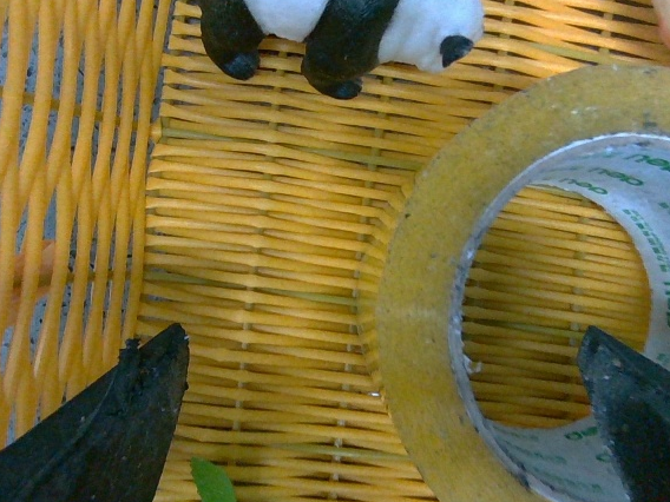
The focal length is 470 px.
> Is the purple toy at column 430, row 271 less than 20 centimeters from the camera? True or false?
no purple toy in this image
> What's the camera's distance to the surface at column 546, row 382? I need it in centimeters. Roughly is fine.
14
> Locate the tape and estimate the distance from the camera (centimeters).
column 426, row 322, 9 centimeters
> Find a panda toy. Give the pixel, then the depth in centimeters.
column 337, row 15, 11 centimeters
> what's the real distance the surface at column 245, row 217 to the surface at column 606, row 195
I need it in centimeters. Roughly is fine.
10
